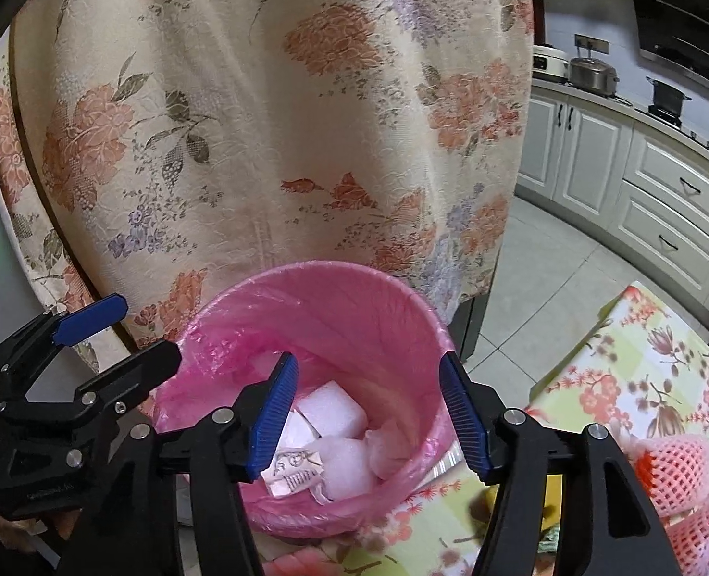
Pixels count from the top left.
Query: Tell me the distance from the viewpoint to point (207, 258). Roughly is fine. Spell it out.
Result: two hundred seventy-two millimetres
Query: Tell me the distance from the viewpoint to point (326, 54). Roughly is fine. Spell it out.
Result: one hundred ninety-two millimetres
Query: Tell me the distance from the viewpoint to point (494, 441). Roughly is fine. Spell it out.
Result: sixty-seven millimetres
